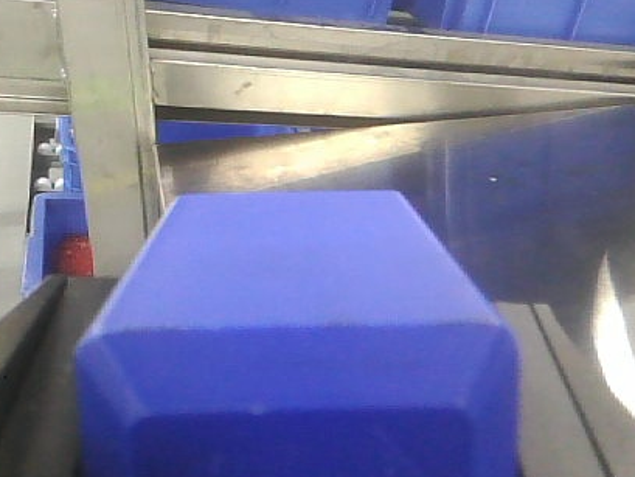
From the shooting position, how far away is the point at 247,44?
2.148ft

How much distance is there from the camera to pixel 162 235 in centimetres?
10.3

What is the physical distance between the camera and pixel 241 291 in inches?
3.23

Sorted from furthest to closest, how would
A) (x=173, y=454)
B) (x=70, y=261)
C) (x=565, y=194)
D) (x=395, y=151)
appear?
(x=70, y=261) > (x=395, y=151) > (x=565, y=194) > (x=173, y=454)

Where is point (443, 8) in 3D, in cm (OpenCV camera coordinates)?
(12.5, -22.9, 75.6)

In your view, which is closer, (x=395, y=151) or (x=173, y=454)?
(x=173, y=454)

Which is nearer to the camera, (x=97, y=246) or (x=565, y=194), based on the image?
(x=565, y=194)

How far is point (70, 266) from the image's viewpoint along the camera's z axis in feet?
3.70

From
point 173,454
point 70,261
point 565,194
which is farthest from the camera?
point 70,261

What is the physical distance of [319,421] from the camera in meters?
0.07

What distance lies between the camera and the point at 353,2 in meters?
0.76

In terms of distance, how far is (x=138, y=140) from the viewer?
0.62 m

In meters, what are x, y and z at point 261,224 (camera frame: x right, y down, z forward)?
(-0.008, -0.002, 0.112)

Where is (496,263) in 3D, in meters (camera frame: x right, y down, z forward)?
(0.117, 0.016, 0.513)

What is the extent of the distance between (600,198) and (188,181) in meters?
0.32

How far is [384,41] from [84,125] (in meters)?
0.28

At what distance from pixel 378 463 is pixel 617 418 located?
0.03 m

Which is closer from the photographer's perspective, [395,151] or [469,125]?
[395,151]

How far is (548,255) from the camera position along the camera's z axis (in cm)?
52.6

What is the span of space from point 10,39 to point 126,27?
104 millimetres

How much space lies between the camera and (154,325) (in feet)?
0.23
